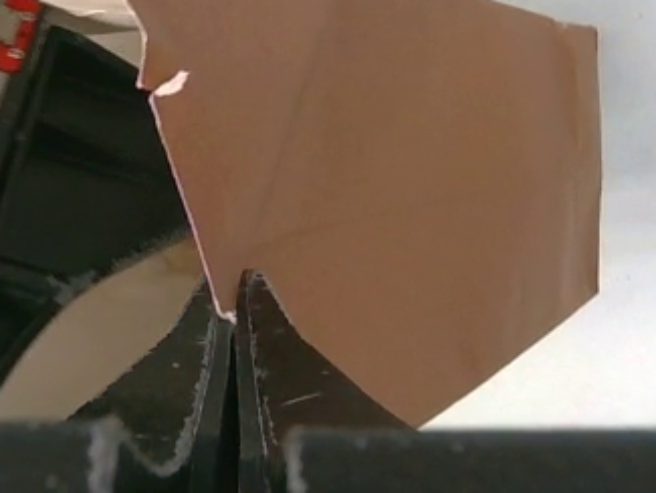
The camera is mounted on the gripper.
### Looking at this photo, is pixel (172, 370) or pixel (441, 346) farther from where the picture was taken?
Pixel (441, 346)

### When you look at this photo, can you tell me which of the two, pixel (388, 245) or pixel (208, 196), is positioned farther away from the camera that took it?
Pixel (388, 245)

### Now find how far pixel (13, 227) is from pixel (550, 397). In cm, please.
~33.3 centimeters

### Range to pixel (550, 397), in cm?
~43.7 centimeters

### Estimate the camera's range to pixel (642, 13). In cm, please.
~39.6 centimeters

